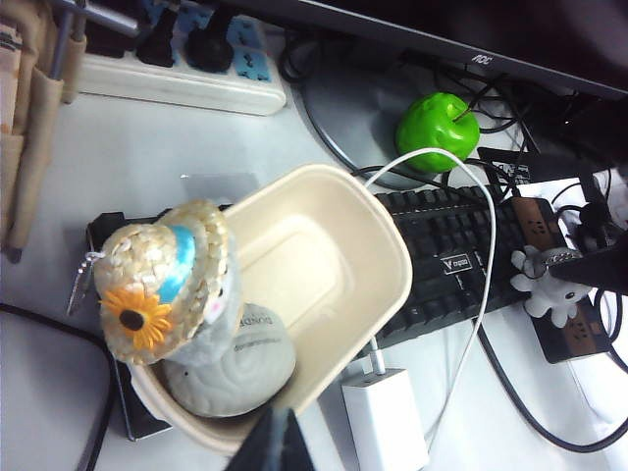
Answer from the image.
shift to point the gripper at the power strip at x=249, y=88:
Left: 5.7cm and up: 0.4cm
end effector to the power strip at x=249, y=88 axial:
33.7cm
